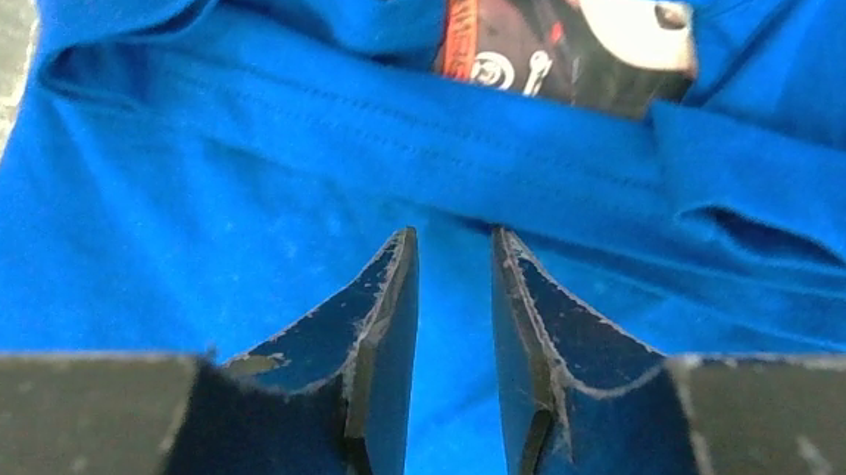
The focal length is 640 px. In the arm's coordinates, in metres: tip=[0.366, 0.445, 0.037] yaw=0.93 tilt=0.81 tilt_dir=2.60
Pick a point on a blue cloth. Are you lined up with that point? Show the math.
Blue cloth: at (833, 209)
Where the gripper would land if it went straight down: (458, 234)
Offset right in the picture: about 0.080 m
Offset up in the picture: about 0.011 m
Picture right, in the arm's axes = (cos(yaw), sin(yaw)) = (cos(0.93), sin(0.93)) = (0.598, 0.802)
Picture up, in the arm's axes = (-sin(yaw), cos(yaw)) = (-0.802, 0.598)
Move = offset right * picture right + offset up * picture up = 0.080 * (0.598, 0.802) + 0.011 * (-0.802, 0.598) = (0.039, 0.071) m
Goal = tip + move = (0.366, 0.445) + (0.039, 0.071) = (0.405, 0.516) m
Distance to move = sqrt(0.039^2 + 0.071^2) = 0.081 m
Lined up (within 0.02 m)? 0.081 >= 0.02, so no
